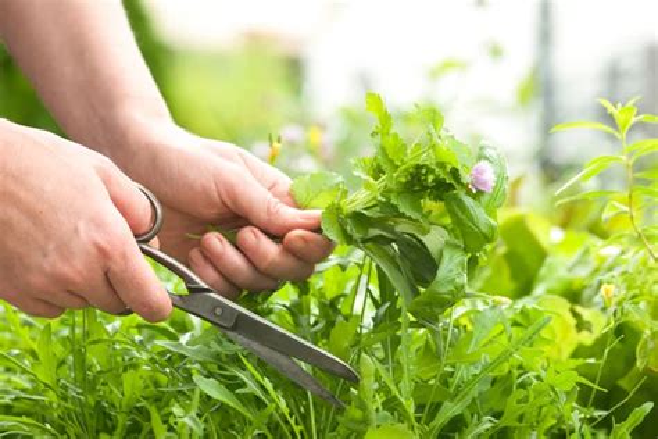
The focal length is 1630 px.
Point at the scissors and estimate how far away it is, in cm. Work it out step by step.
Position in the image: (246, 321)
Edge pixels: (135, 238), (343, 404)
Size in the image = sqrt((343 - 135)^2 + (404 - 238)^2) = 266 px
Actual size ≈ 15.5 cm
Distance from the camera = focal length * actual size / size in the image = 1630 * 15.5 / 266 = 95.0 cm
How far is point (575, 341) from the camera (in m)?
1.12
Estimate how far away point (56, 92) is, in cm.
121.6
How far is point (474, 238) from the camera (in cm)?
92.5
